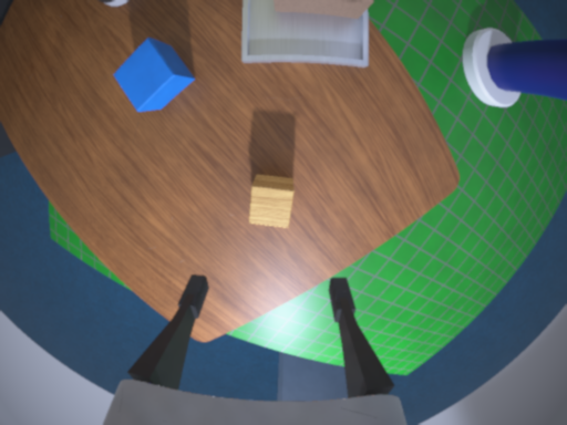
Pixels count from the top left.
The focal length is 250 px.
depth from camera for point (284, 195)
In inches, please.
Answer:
The camera is separated from point (284, 195) by 8.2 in.
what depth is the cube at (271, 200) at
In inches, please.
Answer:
In this image, the depth of the cube at (271, 200) is roughly 8.3 in.
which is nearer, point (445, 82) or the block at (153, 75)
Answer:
Measured from the camera, the closer of point (445, 82) and the block at (153, 75) is the block at (153, 75).
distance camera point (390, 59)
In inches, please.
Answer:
The distance between the lens and point (390, 59) is 7.3 in.
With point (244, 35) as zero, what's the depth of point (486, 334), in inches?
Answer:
Point (486, 334) is farther from the camera than point (244, 35) by 56.5 in.
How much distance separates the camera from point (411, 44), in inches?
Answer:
In camera coordinates, point (411, 44) has a depth of 7.0 in.
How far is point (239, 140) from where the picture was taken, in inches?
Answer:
The distance between the camera and point (239, 140) comes out to 8.8 in.
